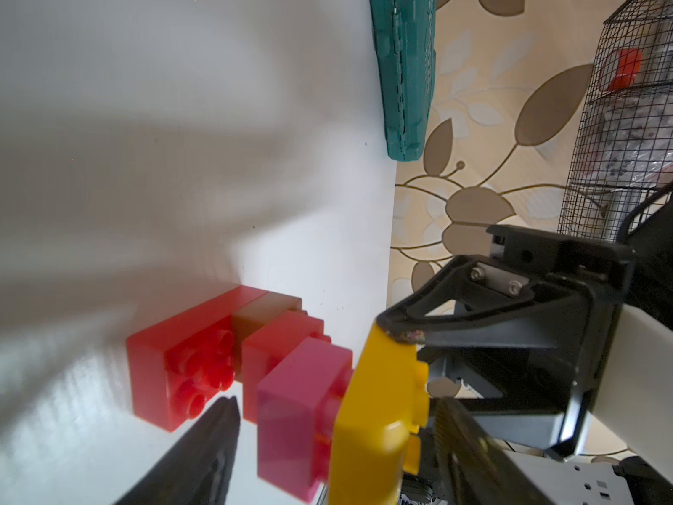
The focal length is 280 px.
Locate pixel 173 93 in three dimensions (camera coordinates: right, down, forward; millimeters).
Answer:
(-60, -55, 103)

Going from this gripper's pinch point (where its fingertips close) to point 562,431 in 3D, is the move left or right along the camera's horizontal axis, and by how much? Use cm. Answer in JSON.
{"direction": "right", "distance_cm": 10.6}

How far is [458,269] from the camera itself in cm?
15.9

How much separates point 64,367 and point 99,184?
0.173ft

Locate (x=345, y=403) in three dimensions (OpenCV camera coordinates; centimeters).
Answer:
(0.3, 4.0, 8.0)

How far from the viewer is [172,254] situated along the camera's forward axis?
11.4 cm

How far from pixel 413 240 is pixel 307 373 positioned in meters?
0.623

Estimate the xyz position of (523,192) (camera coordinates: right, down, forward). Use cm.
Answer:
(38.1, -11.4, 57.1)

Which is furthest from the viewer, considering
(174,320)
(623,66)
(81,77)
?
(623,66)

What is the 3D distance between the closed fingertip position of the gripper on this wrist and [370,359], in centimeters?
1.9

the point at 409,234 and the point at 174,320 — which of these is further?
the point at 409,234

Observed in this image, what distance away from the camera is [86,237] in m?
0.086

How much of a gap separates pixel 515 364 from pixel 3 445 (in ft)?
0.661

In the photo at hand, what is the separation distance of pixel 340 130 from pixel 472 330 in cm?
20.9

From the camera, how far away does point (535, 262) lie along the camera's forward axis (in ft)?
0.513

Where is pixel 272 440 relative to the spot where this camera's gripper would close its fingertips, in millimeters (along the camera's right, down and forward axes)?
(-19, 2, -12)

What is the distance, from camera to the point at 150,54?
0.094 m

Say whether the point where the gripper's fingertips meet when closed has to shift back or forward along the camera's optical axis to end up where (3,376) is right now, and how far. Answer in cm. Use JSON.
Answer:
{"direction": "back", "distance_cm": 2.2}

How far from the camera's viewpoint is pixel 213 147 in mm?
125

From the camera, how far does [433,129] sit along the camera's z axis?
0.606 metres

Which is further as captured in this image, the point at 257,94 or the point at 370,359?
the point at 257,94

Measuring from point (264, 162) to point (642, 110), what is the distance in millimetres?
504

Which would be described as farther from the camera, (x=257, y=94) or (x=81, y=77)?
(x=257, y=94)

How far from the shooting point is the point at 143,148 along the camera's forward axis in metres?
0.096

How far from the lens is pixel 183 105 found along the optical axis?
0.355 feet

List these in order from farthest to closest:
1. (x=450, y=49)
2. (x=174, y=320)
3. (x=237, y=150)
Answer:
1. (x=450, y=49)
2. (x=237, y=150)
3. (x=174, y=320)
